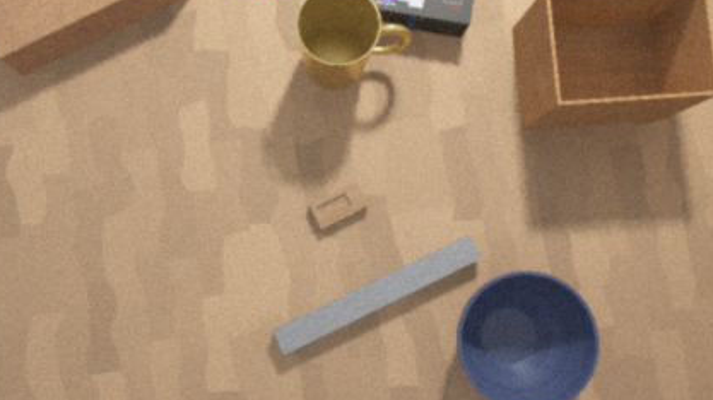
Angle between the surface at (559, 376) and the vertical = 30 deg
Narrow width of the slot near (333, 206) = 17 mm
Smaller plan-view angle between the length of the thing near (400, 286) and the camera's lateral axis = 26 deg
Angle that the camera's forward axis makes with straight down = 9 deg
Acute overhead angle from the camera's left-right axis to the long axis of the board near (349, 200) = 27 deg
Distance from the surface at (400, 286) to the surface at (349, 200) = 120 mm
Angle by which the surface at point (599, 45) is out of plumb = 90 deg
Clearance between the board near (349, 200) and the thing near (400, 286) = 84 mm
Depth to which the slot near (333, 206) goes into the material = 4 mm
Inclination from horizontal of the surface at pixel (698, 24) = 90 deg
